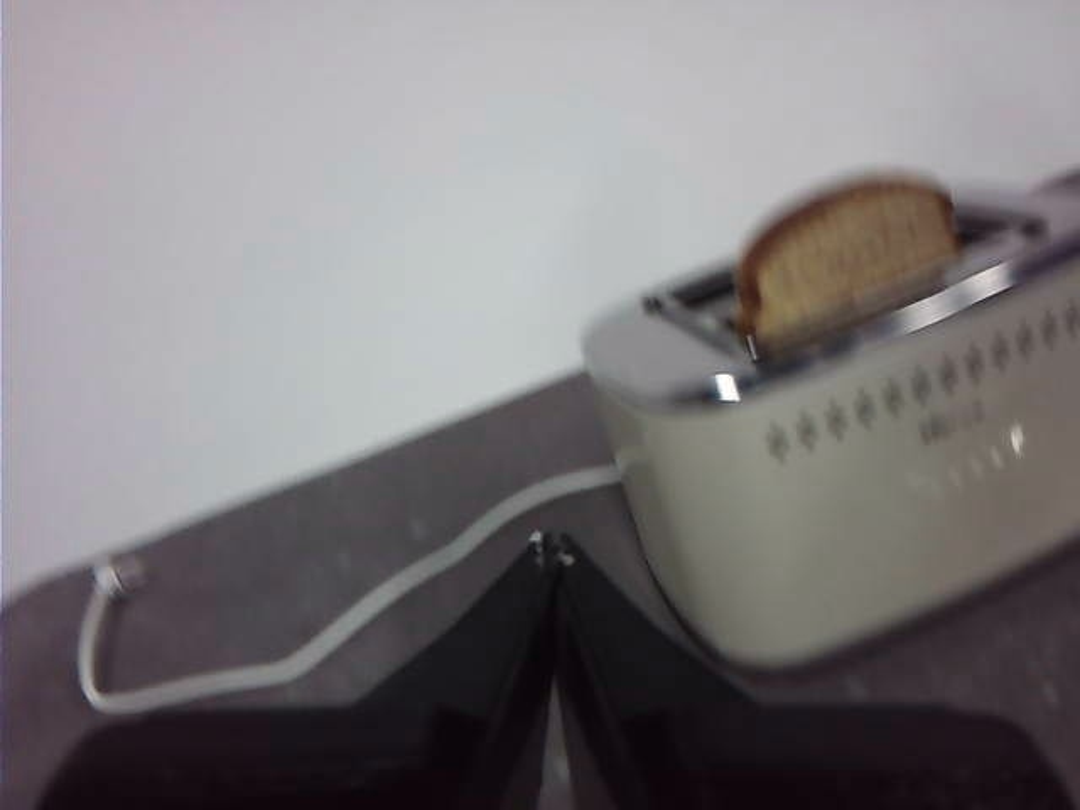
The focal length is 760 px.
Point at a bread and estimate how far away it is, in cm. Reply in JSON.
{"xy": [871, 240], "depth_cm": 32.8}
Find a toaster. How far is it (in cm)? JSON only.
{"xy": [831, 488], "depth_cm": 33.3}
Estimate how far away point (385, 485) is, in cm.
73.0
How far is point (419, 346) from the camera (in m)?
0.787
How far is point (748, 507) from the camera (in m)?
0.332
